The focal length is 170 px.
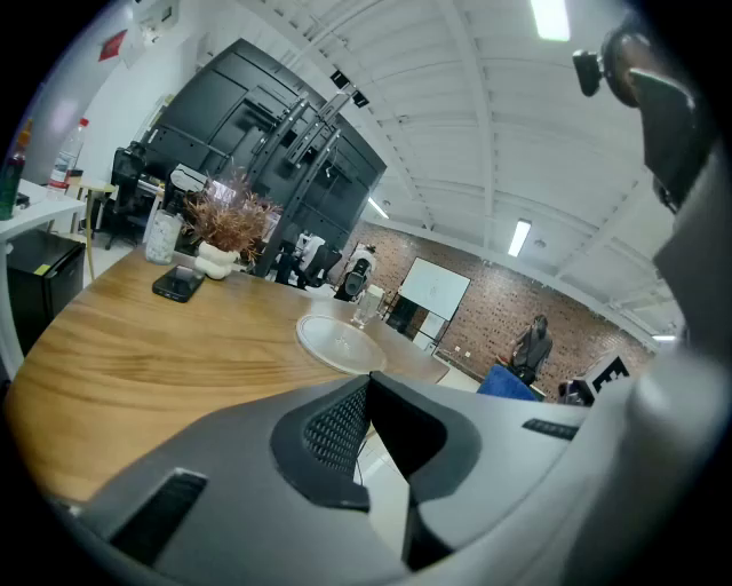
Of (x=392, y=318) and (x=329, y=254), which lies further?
(x=392, y=318)

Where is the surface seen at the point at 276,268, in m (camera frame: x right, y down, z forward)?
(-1.388, -0.361, 2.415)

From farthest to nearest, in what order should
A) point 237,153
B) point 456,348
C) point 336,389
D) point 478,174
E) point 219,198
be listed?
1. point 456,348
2. point 478,174
3. point 237,153
4. point 219,198
5. point 336,389

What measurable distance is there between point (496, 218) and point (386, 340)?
3313mm

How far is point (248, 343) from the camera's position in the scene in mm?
258

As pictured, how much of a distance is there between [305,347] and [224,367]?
0.166 meters

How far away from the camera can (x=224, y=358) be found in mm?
198

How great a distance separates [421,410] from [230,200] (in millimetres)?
503

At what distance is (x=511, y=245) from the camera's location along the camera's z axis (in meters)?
2.428

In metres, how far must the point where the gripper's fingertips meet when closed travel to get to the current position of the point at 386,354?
0.437

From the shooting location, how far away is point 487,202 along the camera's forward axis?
2.176 m

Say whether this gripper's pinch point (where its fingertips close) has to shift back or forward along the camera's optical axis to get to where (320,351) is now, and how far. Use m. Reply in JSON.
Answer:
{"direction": "forward", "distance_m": 0.235}

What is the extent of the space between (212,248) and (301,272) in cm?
240.5

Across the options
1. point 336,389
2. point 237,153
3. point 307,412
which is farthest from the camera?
point 237,153

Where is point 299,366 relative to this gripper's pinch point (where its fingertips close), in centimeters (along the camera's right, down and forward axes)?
(-12.9, 7.8, 16.7)

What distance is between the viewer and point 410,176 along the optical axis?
282.2 centimetres

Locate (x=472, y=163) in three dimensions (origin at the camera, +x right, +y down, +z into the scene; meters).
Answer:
(1.412, -1.746, 1.795)

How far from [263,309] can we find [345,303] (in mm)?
513

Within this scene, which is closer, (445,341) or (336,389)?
(336,389)

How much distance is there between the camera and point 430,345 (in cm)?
349.0

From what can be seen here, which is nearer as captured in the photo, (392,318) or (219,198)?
(219,198)

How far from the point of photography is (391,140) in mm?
2098

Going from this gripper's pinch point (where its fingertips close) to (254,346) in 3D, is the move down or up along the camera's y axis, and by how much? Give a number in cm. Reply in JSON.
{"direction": "down", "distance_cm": 4.0}

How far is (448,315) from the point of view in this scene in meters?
3.078

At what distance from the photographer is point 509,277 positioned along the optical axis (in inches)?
128.18

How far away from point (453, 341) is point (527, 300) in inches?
76.27

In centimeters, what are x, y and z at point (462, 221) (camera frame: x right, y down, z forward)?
(203.3, -152.7, 329.9)
